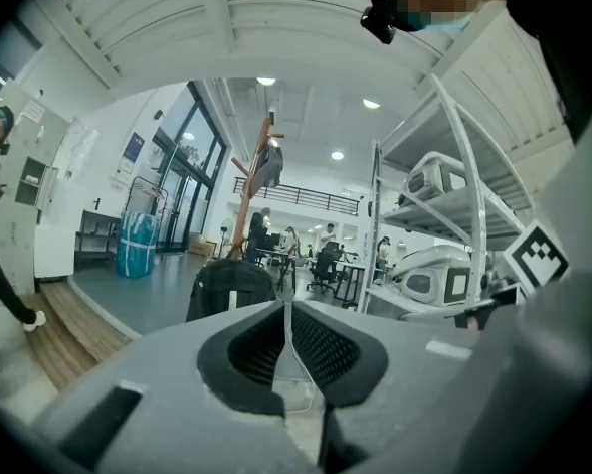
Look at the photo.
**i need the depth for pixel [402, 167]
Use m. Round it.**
0.9 m

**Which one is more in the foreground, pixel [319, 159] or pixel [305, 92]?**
pixel [305, 92]

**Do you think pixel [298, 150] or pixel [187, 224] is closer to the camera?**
pixel [187, 224]

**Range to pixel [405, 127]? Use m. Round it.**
0.6 m

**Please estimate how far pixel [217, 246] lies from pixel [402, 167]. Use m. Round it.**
5.5 m

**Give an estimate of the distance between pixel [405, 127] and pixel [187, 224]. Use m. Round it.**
5.3 m

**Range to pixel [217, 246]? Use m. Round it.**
5.0 m

